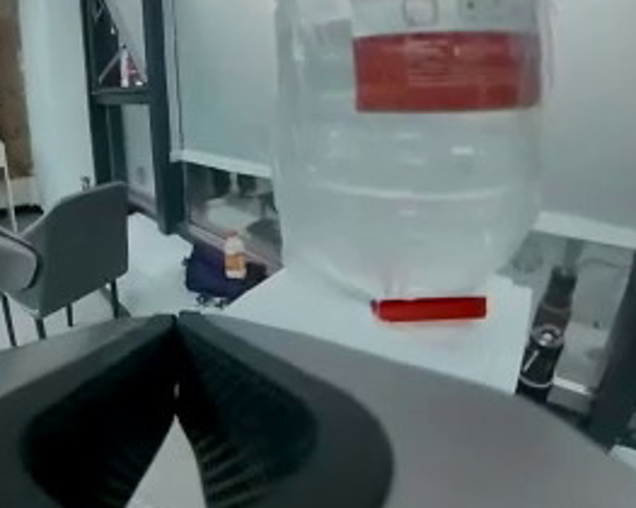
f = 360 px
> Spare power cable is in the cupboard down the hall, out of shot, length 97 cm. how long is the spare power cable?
97 cm
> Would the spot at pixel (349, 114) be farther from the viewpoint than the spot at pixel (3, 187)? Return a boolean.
False
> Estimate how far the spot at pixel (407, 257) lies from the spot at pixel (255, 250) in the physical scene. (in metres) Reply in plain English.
Just about 1.164 meters.
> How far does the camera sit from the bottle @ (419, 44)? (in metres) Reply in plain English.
Approximately 0.232 meters.
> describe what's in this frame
A dark gripper points at a white surface holding a large clear plastic container and a small red bar, with a grey chair, a small bottle and windows behind.
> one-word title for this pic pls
Workspace
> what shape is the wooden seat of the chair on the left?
The chair on the left is grey and doesn't look wooden.
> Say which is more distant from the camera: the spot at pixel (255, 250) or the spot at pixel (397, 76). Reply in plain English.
The spot at pixel (255, 250), it's more distant.
